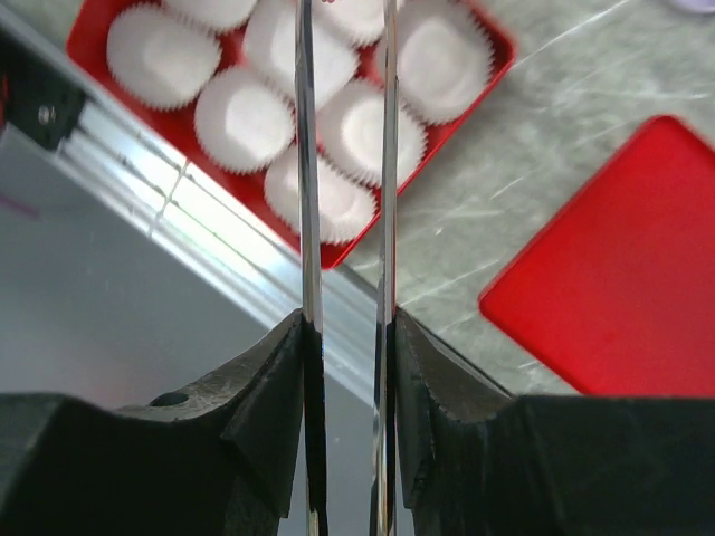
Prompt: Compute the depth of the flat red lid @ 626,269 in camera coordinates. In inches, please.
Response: Roughly 13.6 in.

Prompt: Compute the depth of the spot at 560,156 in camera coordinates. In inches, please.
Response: Roughly 13.0 in.

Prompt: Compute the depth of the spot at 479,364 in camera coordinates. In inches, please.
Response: Roughly 15.5 in.

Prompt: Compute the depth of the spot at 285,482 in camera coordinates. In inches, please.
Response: Roughly 3.6 in.

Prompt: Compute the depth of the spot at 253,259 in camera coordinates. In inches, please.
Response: Roughly 15.8 in.

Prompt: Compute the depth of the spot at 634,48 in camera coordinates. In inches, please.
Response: Roughly 11.8 in.

